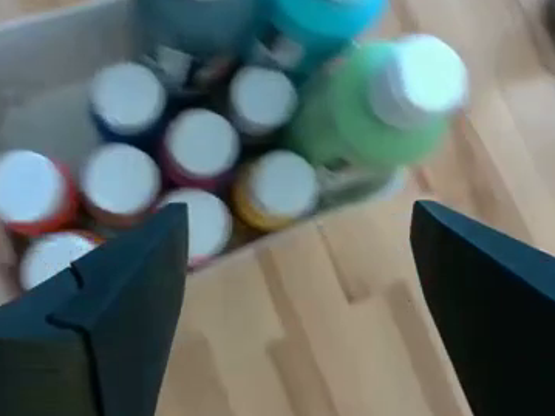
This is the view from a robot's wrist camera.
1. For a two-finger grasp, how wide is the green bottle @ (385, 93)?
5.0 centimeters
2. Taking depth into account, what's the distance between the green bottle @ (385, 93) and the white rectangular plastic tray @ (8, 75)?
19.6 centimeters
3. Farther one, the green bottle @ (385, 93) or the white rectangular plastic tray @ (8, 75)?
The white rectangular plastic tray
